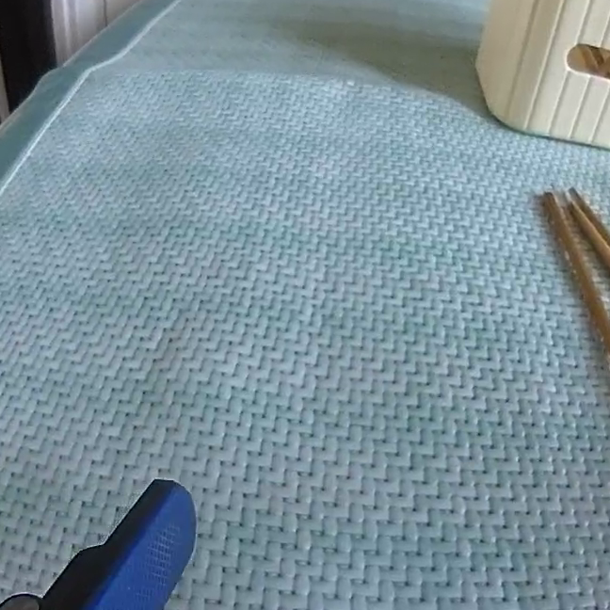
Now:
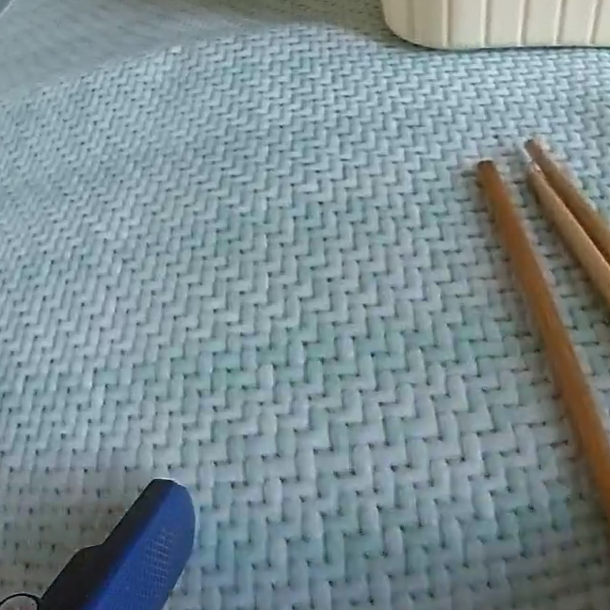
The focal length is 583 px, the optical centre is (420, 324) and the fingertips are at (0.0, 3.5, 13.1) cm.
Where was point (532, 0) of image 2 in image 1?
[582, 113]
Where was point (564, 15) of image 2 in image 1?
[599, 126]
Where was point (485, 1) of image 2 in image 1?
[555, 108]
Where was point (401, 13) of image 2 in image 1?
[502, 104]
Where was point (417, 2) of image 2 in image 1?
[514, 100]
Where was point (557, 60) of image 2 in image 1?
[589, 153]
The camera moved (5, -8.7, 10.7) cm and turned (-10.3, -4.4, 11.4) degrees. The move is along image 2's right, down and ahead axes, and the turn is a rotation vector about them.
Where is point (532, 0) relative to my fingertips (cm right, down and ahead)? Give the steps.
In image 1: (582, 113)
Lens distortion: too large to triangulate
Depth by eye ~ 19.4 cm
Right of the camera ~ 4.2 cm
Down from the camera ~ -12.3 cm
Offset = (right, down, depth) - fingertips = (4.2, -12.3, 19.4) - (0.0, 3.5, 13.1) = (4.2, -15.8, 6.3) cm
If I closed now, would that point be between the fingertips? no
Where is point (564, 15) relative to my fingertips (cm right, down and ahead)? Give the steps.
In image 1: (599, 126)
Lens distortion: too large to triangulate
Depth by eye ~ 20.1 cm
Right of the camera ~ 5.6 cm
Down from the camera ~ -12.1 cm
Offset = (right, down, depth) - fingertips = (5.6, -12.1, 20.1) - (0.0, 3.5, 13.1) = (5.6, -15.6, 7.0) cm
If I closed now, would that point be between the fingertips? no
